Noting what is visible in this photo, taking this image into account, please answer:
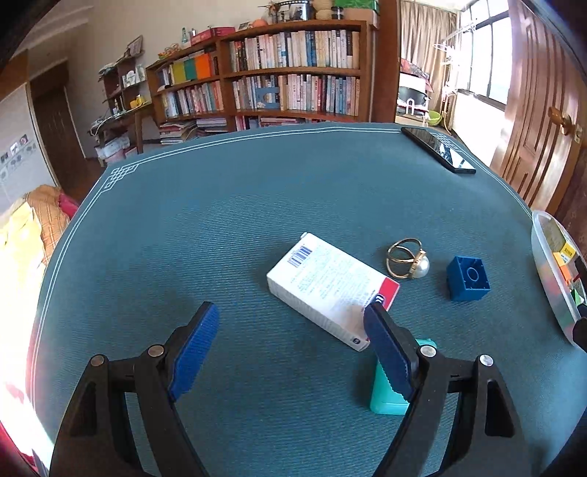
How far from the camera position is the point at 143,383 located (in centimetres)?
5.0

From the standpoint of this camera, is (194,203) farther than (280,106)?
No

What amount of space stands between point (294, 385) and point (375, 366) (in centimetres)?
5.1

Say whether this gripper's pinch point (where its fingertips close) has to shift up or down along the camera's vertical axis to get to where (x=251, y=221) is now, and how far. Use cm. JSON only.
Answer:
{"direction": "up", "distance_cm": 5.6}

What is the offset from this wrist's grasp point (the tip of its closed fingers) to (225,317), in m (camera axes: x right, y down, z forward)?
(-0.044, 0.015, 0.014)

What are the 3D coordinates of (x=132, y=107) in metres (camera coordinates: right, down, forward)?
(-1.524, -1.329, 1.474)

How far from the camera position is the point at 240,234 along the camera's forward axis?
19.7 cm

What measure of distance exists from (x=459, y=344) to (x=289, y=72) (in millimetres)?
1271

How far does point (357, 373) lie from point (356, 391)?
0.01 meters

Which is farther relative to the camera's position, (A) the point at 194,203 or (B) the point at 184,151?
(B) the point at 184,151

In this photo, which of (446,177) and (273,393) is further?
(446,177)

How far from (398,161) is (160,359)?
13.64 inches

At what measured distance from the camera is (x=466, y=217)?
0.668 ft

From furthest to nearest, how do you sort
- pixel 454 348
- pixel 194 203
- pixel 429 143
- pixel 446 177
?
pixel 429 143 > pixel 446 177 > pixel 194 203 > pixel 454 348

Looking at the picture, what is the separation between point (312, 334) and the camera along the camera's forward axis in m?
0.14

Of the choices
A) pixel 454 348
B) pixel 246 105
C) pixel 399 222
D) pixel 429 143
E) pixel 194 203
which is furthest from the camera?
pixel 246 105

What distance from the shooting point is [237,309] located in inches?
5.86

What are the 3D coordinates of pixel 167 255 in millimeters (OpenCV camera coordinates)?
(-111, 9, 183)

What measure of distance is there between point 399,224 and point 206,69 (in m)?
1.55

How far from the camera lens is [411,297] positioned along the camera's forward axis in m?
0.15

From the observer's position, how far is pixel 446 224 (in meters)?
0.20

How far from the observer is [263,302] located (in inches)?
5.99

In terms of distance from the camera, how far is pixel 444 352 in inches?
4.59

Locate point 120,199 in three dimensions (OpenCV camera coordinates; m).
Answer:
(-0.248, -0.067, 0.258)

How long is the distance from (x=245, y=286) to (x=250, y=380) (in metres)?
0.07

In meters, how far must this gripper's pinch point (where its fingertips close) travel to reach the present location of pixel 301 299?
0.008

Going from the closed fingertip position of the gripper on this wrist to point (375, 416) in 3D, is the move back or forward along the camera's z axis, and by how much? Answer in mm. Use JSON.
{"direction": "back", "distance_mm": 34}
